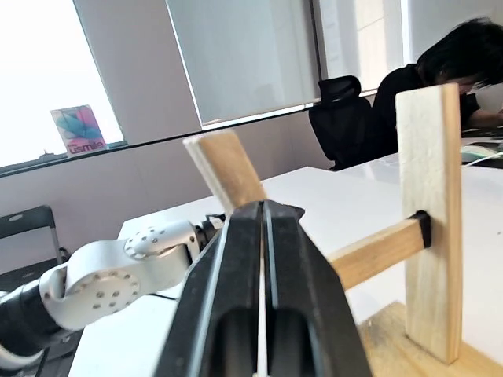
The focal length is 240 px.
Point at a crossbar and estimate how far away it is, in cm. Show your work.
Position in the image: (376, 250)
Opposite edges: (371, 234), (386, 269)
Size in pixels = √((386 - 371)² + (269 - 234)²) = 38 px
Real size ≈ 2.7 cm
Distance = focal length × real size / size in pixels = 240 × 2.7 / 38 = 17.1 cm
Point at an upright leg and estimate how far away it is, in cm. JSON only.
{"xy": [437, 173], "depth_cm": 15.9}
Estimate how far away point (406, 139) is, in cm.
17.4
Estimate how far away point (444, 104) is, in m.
0.14
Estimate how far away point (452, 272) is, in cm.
17.0
